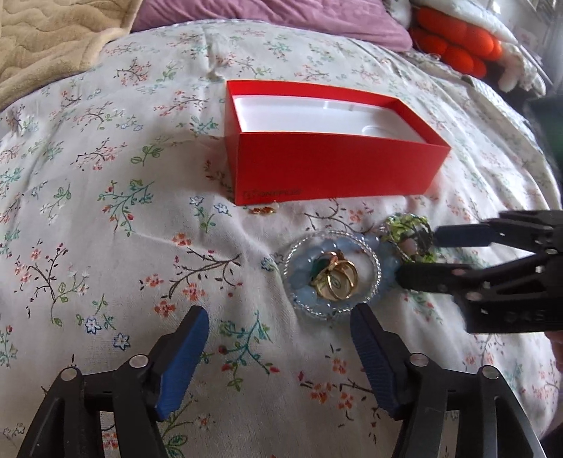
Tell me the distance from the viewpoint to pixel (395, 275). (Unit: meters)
About 0.164 meters
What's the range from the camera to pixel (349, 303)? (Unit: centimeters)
About 14.9 centimeters
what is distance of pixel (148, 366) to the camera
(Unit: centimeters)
About 6.8 centimeters
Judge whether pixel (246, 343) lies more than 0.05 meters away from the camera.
Yes
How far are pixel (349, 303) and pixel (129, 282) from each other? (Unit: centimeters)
About 13.0 centimeters
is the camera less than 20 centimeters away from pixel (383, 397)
Yes
